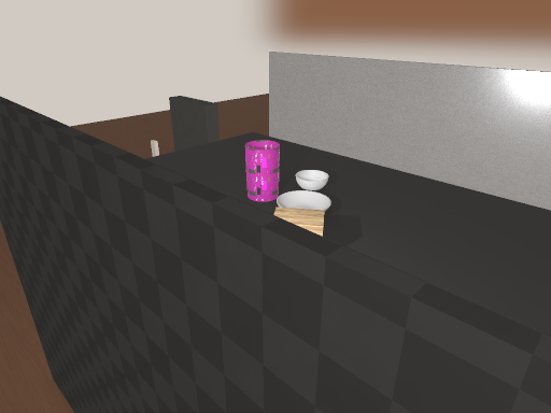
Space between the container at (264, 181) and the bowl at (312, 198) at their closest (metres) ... 0.038
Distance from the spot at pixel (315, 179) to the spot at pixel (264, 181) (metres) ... 0.225
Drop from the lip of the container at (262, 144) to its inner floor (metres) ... 0.141
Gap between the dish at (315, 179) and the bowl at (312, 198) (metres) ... 0.067
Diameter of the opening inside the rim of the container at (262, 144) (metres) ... 0.090
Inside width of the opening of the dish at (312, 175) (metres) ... 0.093
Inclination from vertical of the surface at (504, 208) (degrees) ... 90
